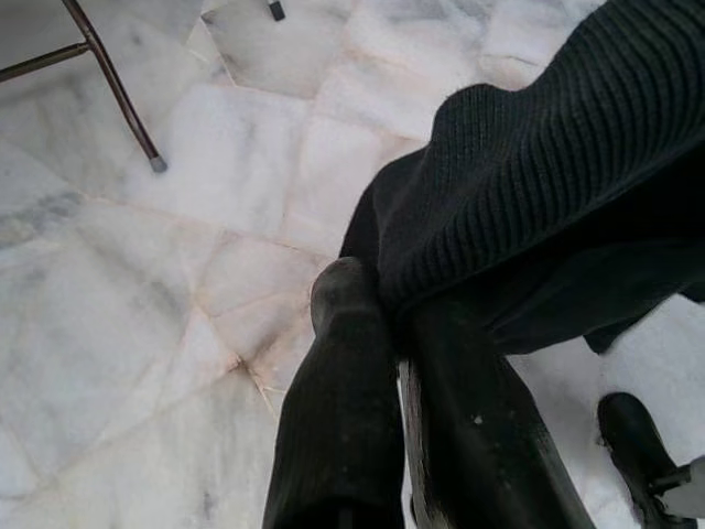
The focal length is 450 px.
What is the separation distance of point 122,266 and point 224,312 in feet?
0.69

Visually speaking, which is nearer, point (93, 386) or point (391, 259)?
point (391, 259)

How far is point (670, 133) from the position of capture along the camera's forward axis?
61 mm

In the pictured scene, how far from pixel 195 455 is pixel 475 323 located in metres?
0.74

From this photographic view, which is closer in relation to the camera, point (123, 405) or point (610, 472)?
point (610, 472)

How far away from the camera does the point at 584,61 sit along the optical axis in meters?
0.06

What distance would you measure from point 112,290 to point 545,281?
828mm

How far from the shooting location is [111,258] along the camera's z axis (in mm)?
789

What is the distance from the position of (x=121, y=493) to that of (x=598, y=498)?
2.301 feet

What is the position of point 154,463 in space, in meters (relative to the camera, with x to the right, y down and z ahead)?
(-0.321, 0.314, 0.699)

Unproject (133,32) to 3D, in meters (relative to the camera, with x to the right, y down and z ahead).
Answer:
(-0.460, -0.470, 0.909)

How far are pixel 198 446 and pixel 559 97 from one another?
758mm

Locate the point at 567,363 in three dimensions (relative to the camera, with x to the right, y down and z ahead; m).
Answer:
(0.307, 0.147, 0.662)

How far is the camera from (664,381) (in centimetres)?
64.0

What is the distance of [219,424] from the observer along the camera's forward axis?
2.305ft

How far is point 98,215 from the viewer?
0.81m

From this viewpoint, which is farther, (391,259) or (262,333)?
(262,333)

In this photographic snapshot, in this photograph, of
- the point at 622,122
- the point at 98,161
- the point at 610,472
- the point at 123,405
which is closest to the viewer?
the point at 622,122

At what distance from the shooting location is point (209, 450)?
69.4cm

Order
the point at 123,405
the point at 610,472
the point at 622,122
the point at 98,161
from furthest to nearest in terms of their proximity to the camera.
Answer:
the point at 98,161, the point at 123,405, the point at 610,472, the point at 622,122

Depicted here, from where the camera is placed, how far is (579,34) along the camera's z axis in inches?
2.65

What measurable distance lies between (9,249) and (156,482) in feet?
1.66

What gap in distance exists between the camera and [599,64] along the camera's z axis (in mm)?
62
